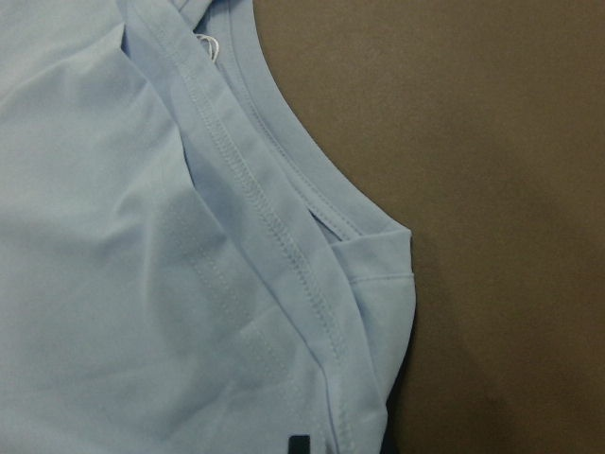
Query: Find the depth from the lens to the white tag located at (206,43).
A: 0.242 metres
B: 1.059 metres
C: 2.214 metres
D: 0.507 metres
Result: A: 0.242 metres
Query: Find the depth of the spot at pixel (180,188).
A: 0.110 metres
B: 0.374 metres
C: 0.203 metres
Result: C: 0.203 metres
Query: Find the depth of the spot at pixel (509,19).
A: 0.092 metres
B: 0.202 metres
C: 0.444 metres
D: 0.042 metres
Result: B: 0.202 metres
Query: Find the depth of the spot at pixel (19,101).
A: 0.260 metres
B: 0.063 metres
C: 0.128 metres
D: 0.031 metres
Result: A: 0.260 metres
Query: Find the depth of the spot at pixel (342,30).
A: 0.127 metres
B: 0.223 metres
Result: B: 0.223 metres
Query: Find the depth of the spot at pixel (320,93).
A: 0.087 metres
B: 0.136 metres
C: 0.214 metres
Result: C: 0.214 metres
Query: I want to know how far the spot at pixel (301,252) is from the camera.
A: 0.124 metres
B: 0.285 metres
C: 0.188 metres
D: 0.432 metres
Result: C: 0.188 metres
